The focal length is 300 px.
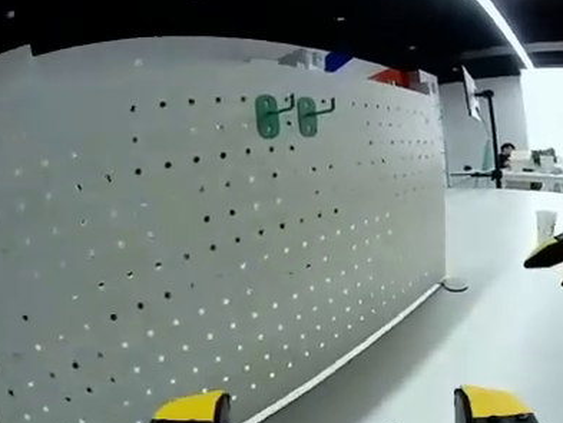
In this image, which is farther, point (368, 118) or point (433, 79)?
point (433, 79)

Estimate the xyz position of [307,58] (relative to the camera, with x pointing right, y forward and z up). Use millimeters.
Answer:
(194, 2813, 1569)

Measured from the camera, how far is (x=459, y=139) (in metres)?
4.571

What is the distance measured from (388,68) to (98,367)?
5215mm

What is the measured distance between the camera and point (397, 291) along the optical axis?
0.434m

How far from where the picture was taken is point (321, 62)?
9.914 ft

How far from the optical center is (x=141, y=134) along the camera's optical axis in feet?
0.726

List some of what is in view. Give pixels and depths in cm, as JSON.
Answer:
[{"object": "white pegboard", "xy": [192, 233], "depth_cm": 25.1}, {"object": "white table", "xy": [520, 317], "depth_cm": 34.5}]

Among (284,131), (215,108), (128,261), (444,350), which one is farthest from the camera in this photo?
(444,350)

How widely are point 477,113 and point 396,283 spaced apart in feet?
6.902

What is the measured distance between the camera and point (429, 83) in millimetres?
4412

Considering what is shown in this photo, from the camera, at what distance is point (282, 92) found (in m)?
0.297

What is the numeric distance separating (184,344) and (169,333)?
0.018 metres

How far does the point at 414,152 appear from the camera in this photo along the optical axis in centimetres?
44.7

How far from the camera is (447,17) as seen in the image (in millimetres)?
2802

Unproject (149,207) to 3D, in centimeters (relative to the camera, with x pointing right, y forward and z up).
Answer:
(-10.7, 22.9, 0.6)

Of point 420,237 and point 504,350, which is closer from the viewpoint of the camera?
point 504,350

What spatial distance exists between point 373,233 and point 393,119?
171 mm
